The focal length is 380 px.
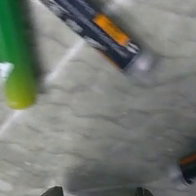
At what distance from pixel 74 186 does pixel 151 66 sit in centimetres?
6.1

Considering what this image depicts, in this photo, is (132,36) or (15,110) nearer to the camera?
(132,36)

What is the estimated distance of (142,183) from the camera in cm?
14.4

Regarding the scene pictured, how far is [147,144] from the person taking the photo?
135 mm

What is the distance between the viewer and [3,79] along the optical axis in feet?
0.401

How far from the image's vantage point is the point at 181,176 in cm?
13.8

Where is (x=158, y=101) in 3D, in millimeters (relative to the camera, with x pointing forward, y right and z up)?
(126, 20, -1)

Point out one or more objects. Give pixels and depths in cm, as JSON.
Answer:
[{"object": "green battery", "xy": [5, 32], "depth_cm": 11.5}]

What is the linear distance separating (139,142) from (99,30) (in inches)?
1.79

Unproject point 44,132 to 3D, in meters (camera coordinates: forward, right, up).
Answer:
(0.142, -0.020, -0.013)

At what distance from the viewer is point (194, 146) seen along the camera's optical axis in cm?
13.1

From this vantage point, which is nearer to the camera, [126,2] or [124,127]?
[126,2]

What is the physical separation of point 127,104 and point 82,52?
0.074ft

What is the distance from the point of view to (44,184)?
15.4 centimetres

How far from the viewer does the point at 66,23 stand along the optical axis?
0.111 metres

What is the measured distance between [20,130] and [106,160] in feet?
0.111

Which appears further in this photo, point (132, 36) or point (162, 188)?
point (162, 188)

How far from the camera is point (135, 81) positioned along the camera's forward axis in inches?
4.88
